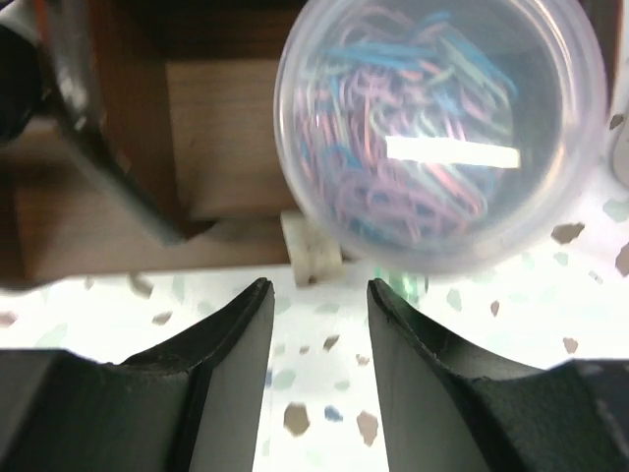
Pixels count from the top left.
<question>How far do you reckon the spot at (612, 282) is from the spot at (313, 319) (cm)?</question>
<answer>About 17.5 cm apart.</answer>
<question>What distance is the spot at (234, 191) from the camera at (cm)?</question>
<answer>I'd say 11.9 cm.</answer>
<question>Quick one: the spot at (553, 321) nearer the lens than the spot at (230, 38)? True or false?</question>
<answer>false</answer>
